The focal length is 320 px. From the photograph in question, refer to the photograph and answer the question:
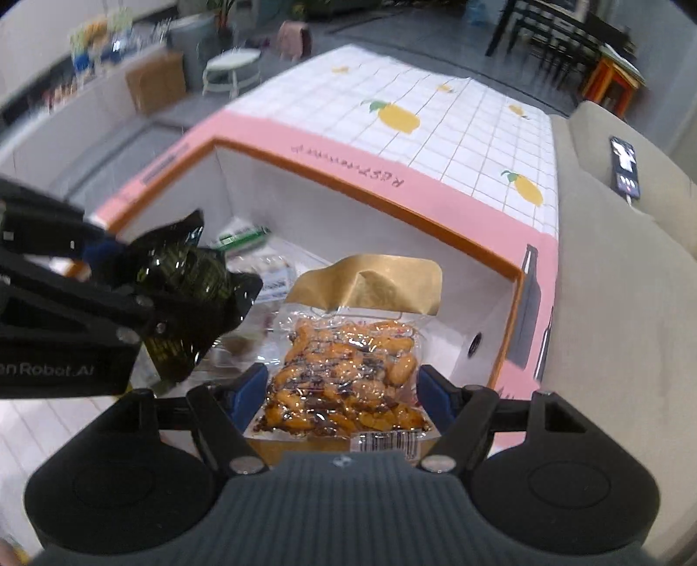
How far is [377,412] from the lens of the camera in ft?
0.394

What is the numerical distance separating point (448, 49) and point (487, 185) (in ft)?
7.819

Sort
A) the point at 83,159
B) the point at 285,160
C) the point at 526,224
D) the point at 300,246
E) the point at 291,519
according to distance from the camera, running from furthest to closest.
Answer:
the point at 83,159 → the point at 526,224 → the point at 300,246 → the point at 285,160 → the point at 291,519

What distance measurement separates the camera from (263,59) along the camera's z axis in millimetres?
1523

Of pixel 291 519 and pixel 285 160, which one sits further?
pixel 285 160

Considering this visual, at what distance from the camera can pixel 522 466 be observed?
2.02 inches

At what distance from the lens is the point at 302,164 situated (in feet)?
0.816

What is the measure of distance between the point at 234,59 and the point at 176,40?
362 mm

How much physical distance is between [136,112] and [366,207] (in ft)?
5.474

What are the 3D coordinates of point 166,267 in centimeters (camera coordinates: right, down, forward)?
(-7.6, -1.1, 12.6)

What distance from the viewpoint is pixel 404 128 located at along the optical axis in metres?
0.484

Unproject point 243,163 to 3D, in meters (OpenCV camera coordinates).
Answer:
(-0.094, -0.122, 0.278)

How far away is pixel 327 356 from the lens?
0.437 feet

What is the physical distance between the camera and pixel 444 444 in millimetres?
64

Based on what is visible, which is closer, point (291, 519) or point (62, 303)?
point (291, 519)

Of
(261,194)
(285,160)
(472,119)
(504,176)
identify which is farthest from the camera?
(472,119)

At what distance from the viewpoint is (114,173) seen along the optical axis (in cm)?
99.5

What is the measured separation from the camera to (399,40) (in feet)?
6.279

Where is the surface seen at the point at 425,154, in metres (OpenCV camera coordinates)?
(0.122, -0.209, 0.450)

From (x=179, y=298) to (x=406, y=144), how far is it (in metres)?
0.439

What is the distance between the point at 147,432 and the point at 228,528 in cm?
3.6

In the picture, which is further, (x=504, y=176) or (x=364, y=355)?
(x=504, y=176)

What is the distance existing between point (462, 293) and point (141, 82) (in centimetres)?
160.8
